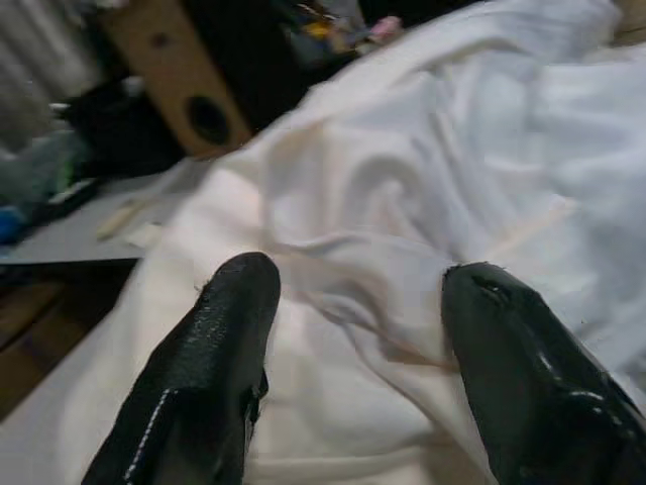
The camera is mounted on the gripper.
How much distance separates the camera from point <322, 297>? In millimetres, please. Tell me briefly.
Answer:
Maybe 116 mm.
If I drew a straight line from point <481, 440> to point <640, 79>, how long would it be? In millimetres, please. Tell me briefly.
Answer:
~148 mm
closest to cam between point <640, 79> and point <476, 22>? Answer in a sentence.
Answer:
Point <640, 79> is in front.
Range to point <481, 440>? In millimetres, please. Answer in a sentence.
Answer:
Point <481, 440> sits about 79 mm away.
